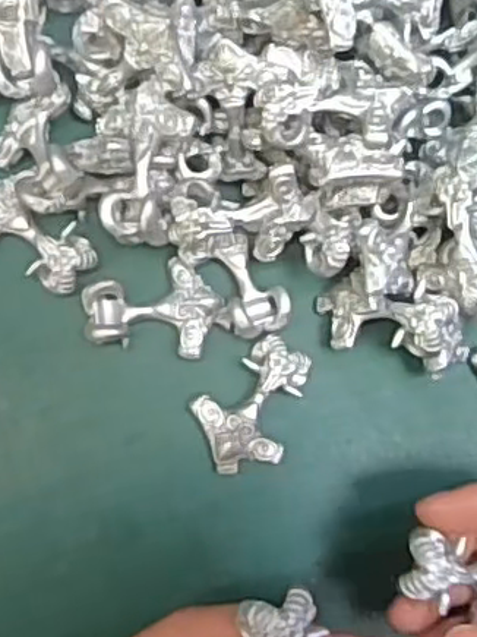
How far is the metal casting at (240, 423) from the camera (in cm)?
26.2
